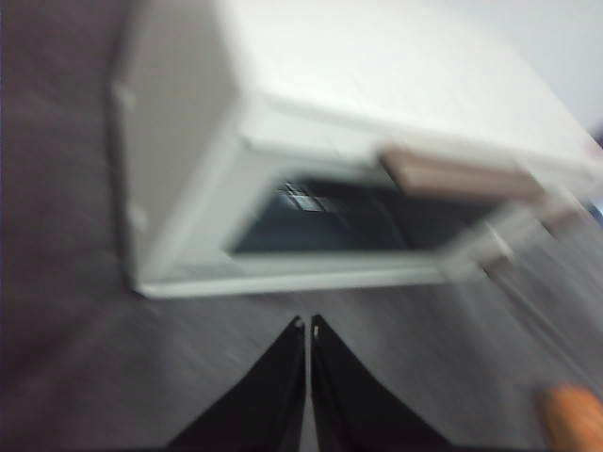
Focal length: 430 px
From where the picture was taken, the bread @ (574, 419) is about 16.7 inches away.
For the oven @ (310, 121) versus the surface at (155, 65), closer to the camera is the oven @ (310, 121).
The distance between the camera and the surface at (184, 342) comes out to 12.1 inches.
